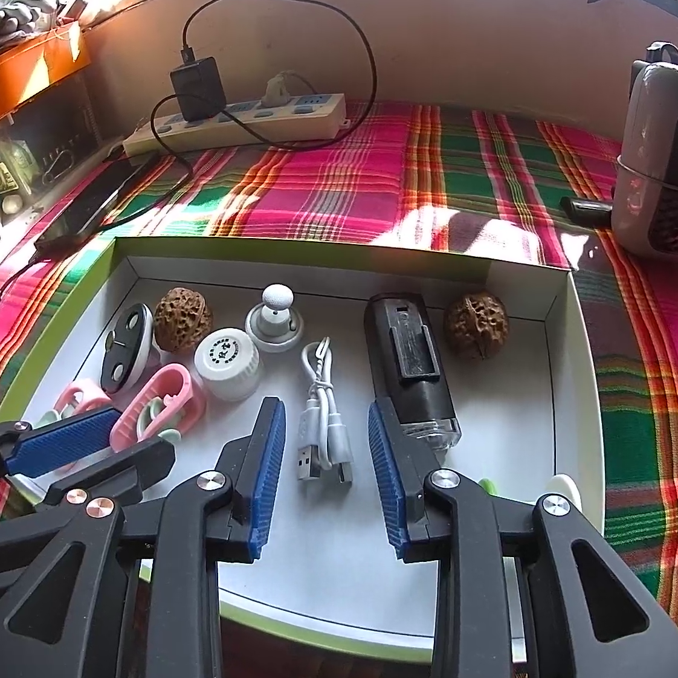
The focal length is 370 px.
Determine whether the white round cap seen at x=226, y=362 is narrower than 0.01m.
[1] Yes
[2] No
2
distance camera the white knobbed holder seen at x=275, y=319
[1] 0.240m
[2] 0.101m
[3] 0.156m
3
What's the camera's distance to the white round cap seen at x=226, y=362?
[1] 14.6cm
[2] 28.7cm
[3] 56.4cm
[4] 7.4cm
1
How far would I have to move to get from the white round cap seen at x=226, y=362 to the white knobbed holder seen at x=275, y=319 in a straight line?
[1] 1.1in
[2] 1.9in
1
